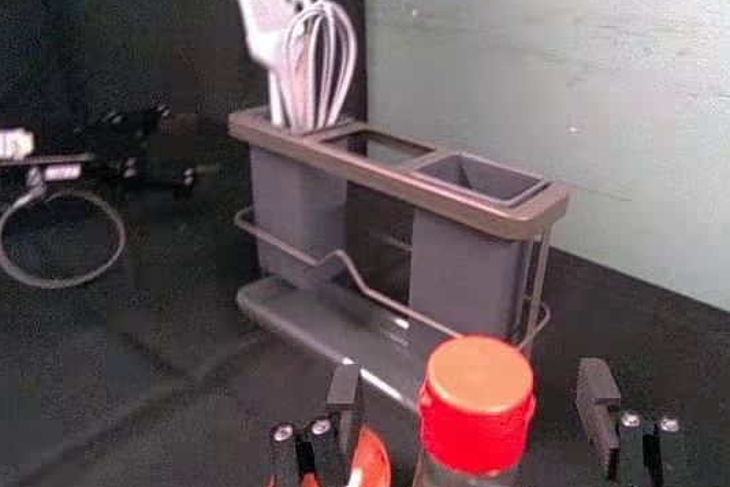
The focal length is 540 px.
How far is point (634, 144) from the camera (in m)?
0.776
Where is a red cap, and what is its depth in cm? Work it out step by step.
Position in the image: (477, 404)
Endpoints: (465, 474), (488, 337)
Size in the image = √((488 - 465)² + (474 - 337)²) = 139 px
Real size ≈ 3.4 cm
Distance = focal length · real size / size in the image = 540 · 3.4 / 139 = 13.2 cm
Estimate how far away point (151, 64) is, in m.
0.844
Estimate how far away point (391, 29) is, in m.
0.975
